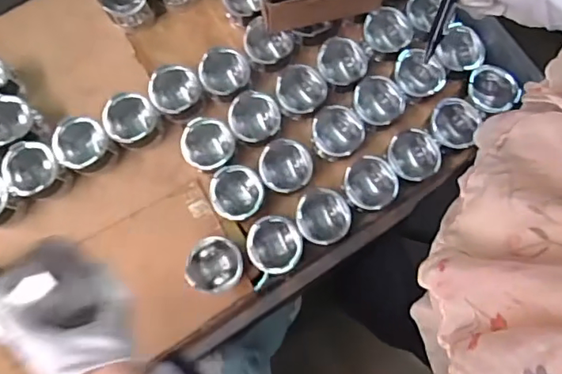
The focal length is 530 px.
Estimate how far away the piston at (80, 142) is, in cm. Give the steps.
Edges: (51, 147), (117, 147)
True size ≈ 10.7 cm
Apparent size = 117 - 51 = 66 px
Distance from the camera = focal length × true size / apparent size = 530 × 10.7 / 66 = 85.9 cm
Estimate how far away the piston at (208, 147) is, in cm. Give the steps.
Edges: (180, 144), (236, 144)
True size ≈ 9.2 cm
Apparent size = 236 - 180 = 56 px
Distance from the camera = focal length × true size / apparent size = 530 × 9.2 / 56 = 87.1 cm
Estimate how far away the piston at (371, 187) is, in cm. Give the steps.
Edges: (343, 183), (399, 183)
True size ≈ 9.1 cm
Apparent size = 399 - 343 = 56 px
Distance from the camera = focal length × true size / apparent size = 530 × 9.1 / 56 = 86.1 cm
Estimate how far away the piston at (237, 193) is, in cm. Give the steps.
Edges: (237, 164), (237, 221)
True size ≈ 9.2 cm
Apparent size = 221 - 164 = 57 px
Distance from the camera = focal length × true size / apparent size = 530 × 9.2 / 57 = 85.5 cm
